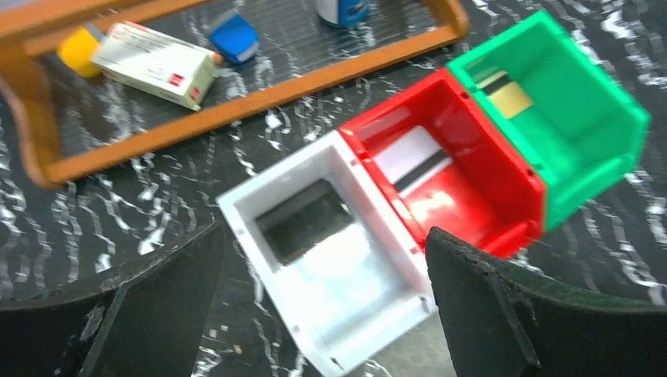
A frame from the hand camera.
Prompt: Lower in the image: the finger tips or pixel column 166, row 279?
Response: pixel column 166, row 279

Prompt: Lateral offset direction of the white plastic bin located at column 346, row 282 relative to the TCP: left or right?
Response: right

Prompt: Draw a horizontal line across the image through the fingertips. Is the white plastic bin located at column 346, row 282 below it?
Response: yes

